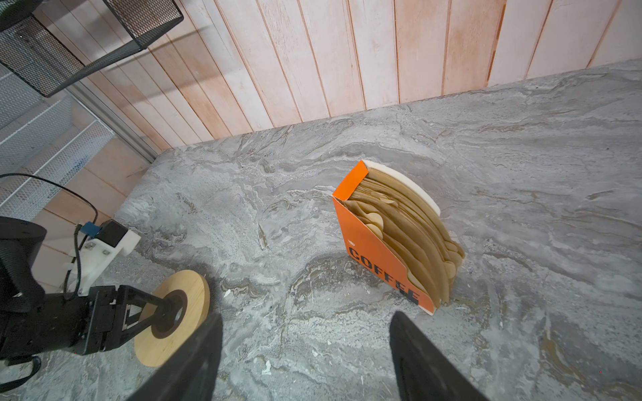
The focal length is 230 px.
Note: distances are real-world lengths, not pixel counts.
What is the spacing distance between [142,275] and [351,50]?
0.555 meters

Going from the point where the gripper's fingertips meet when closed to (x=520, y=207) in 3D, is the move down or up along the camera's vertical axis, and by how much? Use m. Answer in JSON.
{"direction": "up", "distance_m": 0.039}

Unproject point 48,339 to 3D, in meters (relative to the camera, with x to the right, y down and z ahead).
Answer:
(-0.271, 0.141, 0.235)

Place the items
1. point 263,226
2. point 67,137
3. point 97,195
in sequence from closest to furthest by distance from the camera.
point 263,226 → point 67,137 → point 97,195

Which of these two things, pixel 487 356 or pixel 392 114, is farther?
pixel 392 114

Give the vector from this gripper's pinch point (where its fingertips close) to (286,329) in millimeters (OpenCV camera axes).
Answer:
(-24, 105, 185)

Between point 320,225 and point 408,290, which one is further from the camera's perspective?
point 320,225

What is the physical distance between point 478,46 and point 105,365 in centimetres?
74.4

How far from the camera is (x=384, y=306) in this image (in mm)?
254

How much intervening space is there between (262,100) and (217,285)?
0.379 m

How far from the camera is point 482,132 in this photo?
0.336 m

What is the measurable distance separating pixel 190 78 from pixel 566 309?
2.274 feet

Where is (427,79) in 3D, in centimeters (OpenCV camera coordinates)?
(21.7, -19.8, 39.9)

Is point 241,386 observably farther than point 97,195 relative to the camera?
No

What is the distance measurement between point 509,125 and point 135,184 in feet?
3.126

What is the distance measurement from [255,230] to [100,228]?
21.0 centimetres

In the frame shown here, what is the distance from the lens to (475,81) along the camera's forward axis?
1.258 feet

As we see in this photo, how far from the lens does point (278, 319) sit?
0.290 m

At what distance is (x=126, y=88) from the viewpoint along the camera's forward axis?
0.589 meters

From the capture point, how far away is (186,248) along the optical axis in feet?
1.417

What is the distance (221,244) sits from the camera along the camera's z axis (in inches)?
15.89

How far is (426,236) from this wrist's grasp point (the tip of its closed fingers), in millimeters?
168

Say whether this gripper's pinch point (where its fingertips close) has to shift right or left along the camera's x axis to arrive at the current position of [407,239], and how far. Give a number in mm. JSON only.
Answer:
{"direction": "right", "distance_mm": 95}

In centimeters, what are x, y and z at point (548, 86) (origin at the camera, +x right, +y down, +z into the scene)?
(36.9, -15.7, 33.9)

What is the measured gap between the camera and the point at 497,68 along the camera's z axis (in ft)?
1.186

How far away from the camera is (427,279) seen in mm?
209

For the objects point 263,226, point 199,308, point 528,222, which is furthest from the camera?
point 263,226
